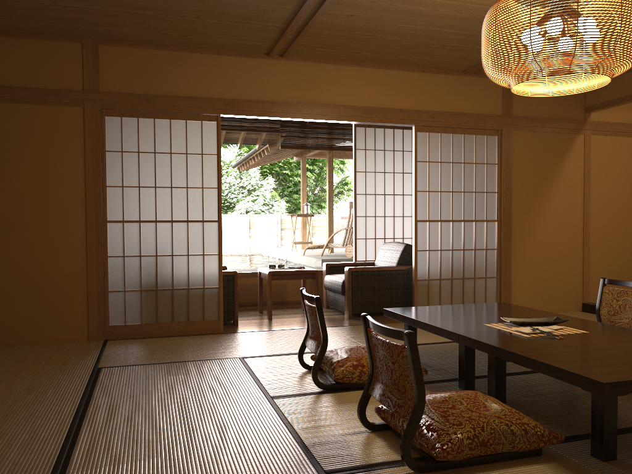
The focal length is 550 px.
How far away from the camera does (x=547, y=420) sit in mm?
2638

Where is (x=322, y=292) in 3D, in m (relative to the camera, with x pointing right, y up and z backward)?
(0.08, -0.57, -6.92)

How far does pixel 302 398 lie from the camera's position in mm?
3007

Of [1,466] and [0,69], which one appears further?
[0,69]

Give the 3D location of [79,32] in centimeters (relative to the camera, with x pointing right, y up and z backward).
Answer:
(-188, 171, -435)

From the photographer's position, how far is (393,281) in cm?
574

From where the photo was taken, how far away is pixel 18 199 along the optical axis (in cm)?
438

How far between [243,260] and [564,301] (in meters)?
5.75

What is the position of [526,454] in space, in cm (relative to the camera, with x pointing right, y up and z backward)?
(85, -84, -221)

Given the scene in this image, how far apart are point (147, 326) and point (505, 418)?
3.33m

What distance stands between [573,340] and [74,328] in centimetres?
375

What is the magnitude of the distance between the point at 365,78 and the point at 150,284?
4489mm

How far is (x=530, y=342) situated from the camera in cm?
273

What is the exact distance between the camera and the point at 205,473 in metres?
2.10

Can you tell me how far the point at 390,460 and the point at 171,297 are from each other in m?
5.73

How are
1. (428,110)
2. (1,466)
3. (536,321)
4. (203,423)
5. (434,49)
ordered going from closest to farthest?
(1,466), (203,423), (536,321), (434,49), (428,110)

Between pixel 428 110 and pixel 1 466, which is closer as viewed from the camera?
pixel 1 466

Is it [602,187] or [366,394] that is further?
[602,187]

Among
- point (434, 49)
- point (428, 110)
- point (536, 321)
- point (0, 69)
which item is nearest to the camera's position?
point (536, 321)

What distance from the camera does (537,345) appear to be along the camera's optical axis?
2671mm

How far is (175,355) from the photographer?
13.2 feet

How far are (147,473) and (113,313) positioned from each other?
20.2 feet

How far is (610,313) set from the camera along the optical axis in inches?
160
